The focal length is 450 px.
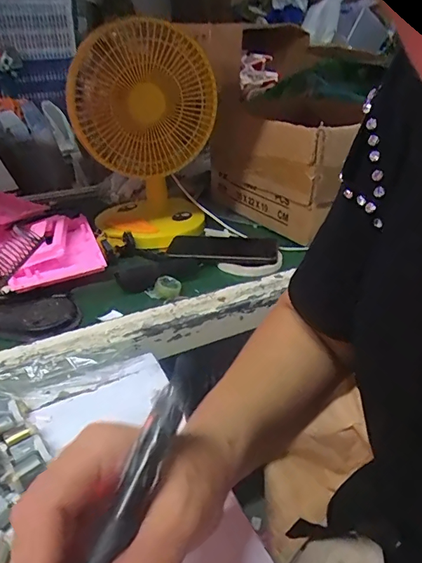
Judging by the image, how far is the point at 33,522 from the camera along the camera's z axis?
16.2 centimetres

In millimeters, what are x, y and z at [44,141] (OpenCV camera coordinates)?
(-778, -653, 2087)

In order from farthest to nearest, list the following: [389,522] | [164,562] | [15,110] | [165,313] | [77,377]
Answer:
[15,110] → [165,313] → [77,377] → [389,522] → [164,562]

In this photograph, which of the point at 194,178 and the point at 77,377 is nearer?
the point at 77,377

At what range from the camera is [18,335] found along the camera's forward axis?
523mm

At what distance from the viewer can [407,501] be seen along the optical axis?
1.302ft

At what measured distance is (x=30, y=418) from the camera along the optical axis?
422mm

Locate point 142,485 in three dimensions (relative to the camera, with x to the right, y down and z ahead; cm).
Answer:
(-2.9, 8.6, 19.0)

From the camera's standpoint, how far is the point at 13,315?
0.540 meters

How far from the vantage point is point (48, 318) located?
0.539m

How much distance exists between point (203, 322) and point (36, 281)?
0.793ft

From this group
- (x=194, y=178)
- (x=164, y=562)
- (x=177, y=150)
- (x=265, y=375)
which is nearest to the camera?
(x=164, y=562)

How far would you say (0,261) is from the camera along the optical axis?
53.0cm

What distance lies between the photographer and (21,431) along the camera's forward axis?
1.274 ft

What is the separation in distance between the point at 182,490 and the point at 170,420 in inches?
1.18

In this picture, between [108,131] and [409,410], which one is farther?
[108,131]

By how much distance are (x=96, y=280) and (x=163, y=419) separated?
460mm

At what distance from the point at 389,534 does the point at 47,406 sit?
1.080ft

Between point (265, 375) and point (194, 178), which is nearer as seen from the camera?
point (265, 375)

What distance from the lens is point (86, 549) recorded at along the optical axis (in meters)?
0.171

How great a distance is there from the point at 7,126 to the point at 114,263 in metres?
1.496

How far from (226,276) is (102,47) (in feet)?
1.134

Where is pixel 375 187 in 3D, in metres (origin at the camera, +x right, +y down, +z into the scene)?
(0.101, -0.058, 0.276)
